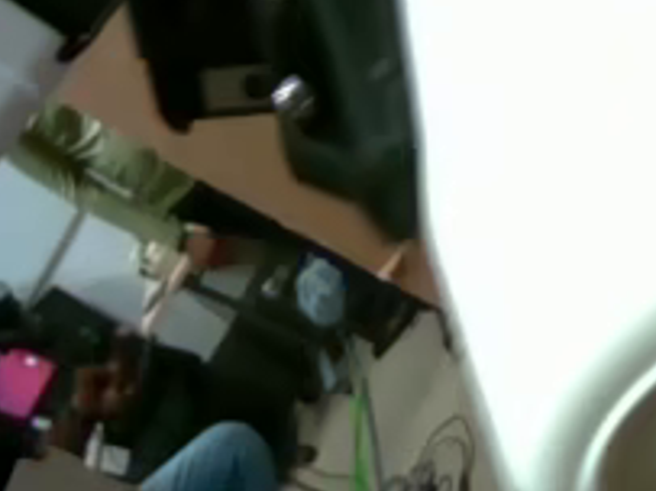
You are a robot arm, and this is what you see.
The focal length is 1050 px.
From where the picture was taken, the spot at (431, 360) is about 105 in away.
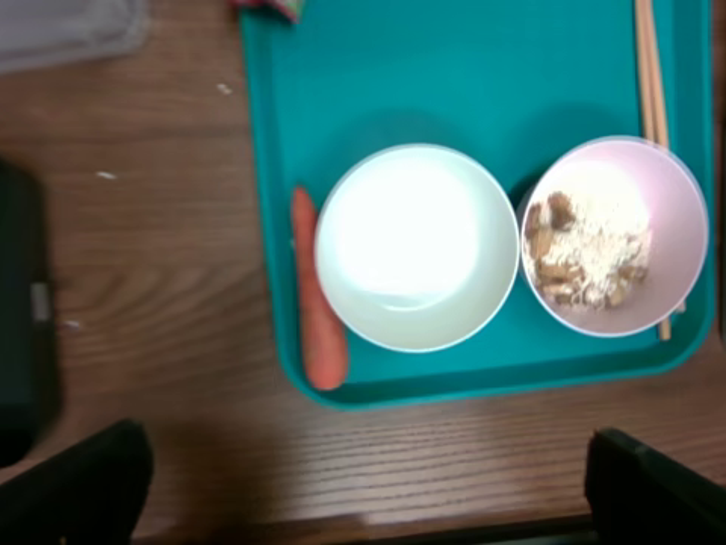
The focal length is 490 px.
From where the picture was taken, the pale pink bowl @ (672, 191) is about 12 in away.
